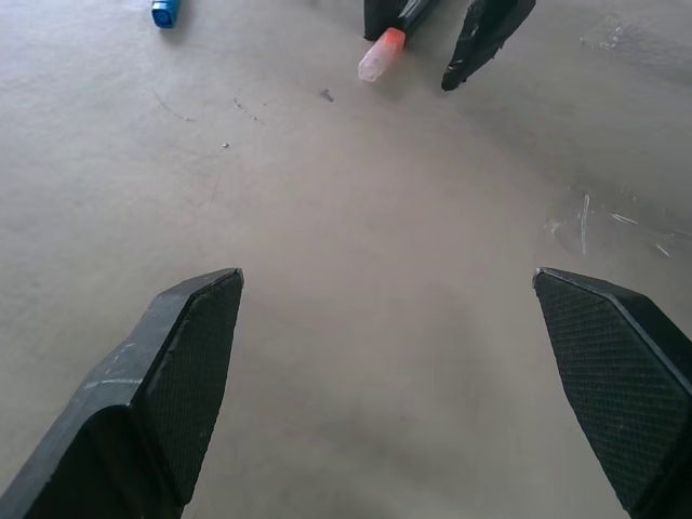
What distance is the spot at 62,323 from the camera at?
Answer:
111 mm
How far away from the viewer does the spot at 283,119 sit?
Answer:
159 mm
How much distance separates the camera from the spot at 169,291?
Answer:
78 mm
Is the spot at 382,205 set back farther from the camera than the spot at 88,21? Answer yes or no.
Answer:
No
Between the spot at 347,141 and the spot at 90,209, which is nearer the lens?
Answer:
The spot at 90,209
So how far is the spot at 347,141 from the spot at 90,209?
Answer:
89 mm
how far the spot at 88,21 from the spot at 283,119
Answer:
104 mm
